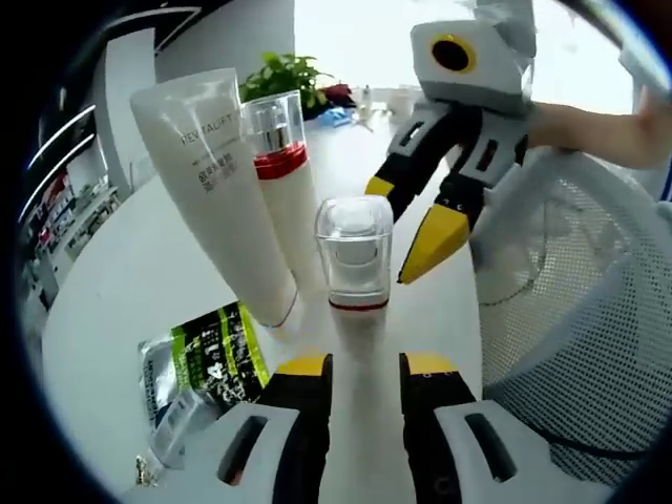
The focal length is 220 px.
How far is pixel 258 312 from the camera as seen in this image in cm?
12.9

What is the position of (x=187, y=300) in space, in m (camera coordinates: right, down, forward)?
(-0.193, 0.047, 0.193)

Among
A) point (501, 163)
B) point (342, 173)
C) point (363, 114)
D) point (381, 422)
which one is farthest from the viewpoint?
point (363, 114)

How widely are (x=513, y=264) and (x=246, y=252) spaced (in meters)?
0.24

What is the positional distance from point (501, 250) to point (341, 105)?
1249 mm

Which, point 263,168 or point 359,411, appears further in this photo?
point 359,411

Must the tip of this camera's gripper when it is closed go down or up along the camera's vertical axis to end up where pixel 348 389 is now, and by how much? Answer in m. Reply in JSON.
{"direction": "down", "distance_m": 0.043}

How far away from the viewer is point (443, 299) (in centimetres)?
19.2

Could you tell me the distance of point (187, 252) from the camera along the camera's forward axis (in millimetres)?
251

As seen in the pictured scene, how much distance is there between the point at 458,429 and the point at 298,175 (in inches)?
5.56

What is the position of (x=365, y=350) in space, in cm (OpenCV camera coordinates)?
(0.6, 7.1, 16.3)

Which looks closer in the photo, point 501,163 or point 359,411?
point 501,163

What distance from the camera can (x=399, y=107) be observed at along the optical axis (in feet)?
2.25

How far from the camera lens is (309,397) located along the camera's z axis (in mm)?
69

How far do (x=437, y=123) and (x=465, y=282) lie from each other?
0.495 feet

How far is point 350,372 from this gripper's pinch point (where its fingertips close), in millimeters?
43

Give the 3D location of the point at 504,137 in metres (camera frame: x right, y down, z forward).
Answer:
(0.087, -0.072, 0.096)

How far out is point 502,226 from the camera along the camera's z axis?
0.21 metres

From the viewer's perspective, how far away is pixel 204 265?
0.23 metres

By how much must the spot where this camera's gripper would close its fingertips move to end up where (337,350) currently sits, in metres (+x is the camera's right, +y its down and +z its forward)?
(-0.013, 0.021, 0.039)

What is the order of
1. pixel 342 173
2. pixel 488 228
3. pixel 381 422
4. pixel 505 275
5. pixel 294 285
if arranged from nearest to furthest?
pixel 381 422 → pixel 294 285 → pixel 505 275 → pixel 488 228 → pixel 342 173

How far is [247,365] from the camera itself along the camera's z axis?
0.488 ft

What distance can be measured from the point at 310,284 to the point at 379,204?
0.14m

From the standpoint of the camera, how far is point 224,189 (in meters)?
0.08

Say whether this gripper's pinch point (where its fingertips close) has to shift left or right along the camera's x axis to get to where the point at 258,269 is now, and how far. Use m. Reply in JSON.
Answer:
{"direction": "left", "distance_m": 0.050}

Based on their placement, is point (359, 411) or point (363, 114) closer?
point (359, 411)

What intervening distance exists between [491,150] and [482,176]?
2.2cm
